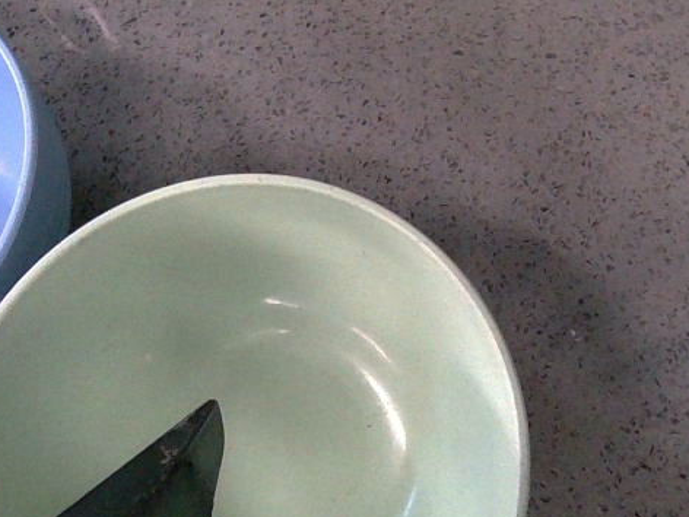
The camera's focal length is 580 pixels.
the green bowl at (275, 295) lateral offset from jaws	left: 0.047 m
